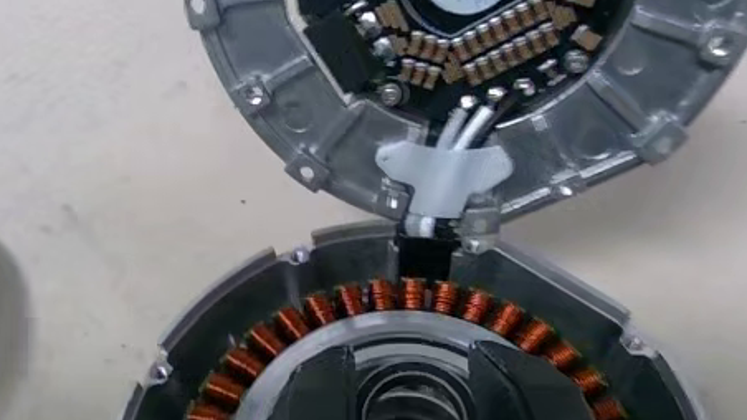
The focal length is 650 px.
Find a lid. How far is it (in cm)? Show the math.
Location: (465, 58)
Edge pixels: (214, 64), (734, 64)
Apparent size = 734 - 214 = 520 px
Physical size: about 8.8 cm
Depth = focal length * physical size / apparent size = 650 * 8.8 / 520 = 11.0 cm
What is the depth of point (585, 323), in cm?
11.8
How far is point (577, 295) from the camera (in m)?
0.118
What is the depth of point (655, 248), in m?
0.156
